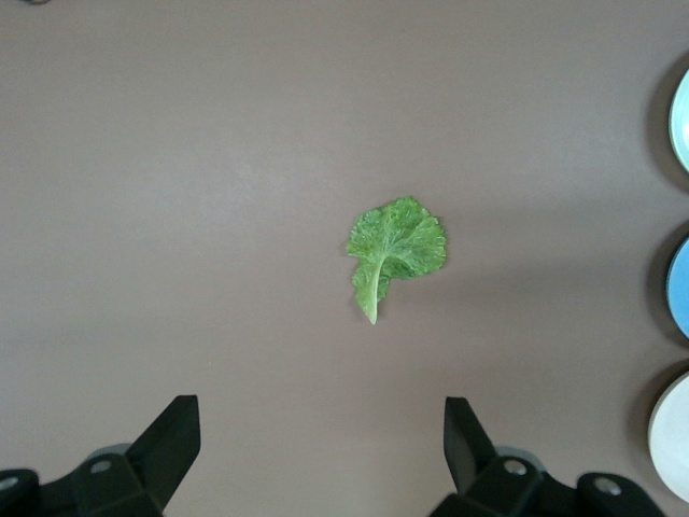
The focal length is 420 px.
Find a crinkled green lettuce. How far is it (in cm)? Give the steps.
Location: (398, 241)
Edge pixels: (352, 281), (430, 215)
Size in the image = √((430 − 352)² + (281 − 215)²) = 102 px
True size ≈ 13.9 cm
Distance = focal length × true size / size in the image = 420 × 13.9 / 102 = 57.2 cm
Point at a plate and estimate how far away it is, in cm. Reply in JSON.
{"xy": [669, 428], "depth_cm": 57.8}
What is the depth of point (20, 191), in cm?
59.7
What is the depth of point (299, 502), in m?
0.64
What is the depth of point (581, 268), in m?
0.57
